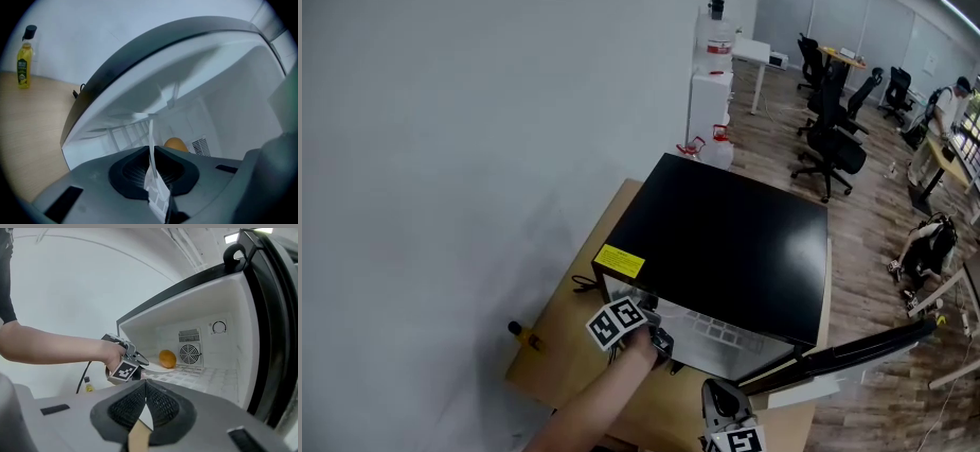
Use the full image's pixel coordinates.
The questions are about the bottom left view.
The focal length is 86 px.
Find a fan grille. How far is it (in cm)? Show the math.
Position in the image: (189, 355)
Edges: (180, 349), (198, 359)
Span in pixels = √((198 - 180)² + (359 - 349)²) = 21 px
Real span ≈ 7.9 cm
Depth = focal length · real span / span in pixels = 86 · 7.9 / 21 = 32.4 cm
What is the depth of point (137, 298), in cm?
79.7
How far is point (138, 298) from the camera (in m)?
0.812
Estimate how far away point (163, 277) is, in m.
1.184
